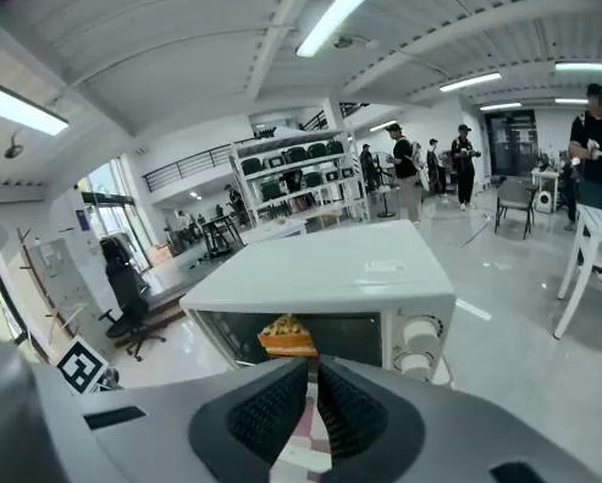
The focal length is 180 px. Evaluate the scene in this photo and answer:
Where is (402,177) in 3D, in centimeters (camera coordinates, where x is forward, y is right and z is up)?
(293.9, 176.4, 116.0)

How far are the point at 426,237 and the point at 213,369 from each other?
10.284 feet

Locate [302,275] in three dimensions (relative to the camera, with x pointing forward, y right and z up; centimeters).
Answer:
(26.2, 0.2, -4.9)

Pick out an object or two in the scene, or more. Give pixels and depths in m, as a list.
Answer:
- food (285,335): 0.314 m

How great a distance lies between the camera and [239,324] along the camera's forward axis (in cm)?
39.9

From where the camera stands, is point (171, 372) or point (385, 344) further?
point (171, 372)

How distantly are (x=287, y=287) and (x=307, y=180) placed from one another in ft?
9.374

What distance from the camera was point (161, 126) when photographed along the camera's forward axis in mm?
2260

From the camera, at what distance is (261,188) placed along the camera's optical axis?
2.588 m

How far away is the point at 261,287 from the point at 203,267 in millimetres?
3627

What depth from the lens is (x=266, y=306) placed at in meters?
0.228

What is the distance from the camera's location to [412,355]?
18.1cm

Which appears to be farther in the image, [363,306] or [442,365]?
[442,365]

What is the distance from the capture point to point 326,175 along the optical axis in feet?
9.892

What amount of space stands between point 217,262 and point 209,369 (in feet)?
7.815

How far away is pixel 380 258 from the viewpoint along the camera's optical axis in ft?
0.790

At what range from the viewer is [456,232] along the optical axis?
2360 millimetres

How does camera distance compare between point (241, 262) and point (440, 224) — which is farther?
point (440, 224)
